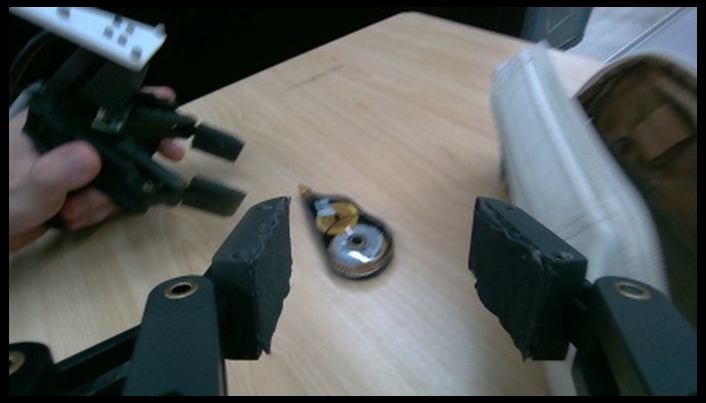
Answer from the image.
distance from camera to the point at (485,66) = 0.421 m.
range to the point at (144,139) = 0.265 m.
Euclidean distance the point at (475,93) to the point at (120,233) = 0.366 m.
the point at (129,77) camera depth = 0.219 m.
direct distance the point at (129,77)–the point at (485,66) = 0.370 m.
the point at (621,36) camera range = 1.796 m.
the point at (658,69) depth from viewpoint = 0.193 m.
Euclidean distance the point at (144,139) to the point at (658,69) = 0.335 m.
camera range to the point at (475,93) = 0.381 m.
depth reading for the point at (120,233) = 0.288 m.
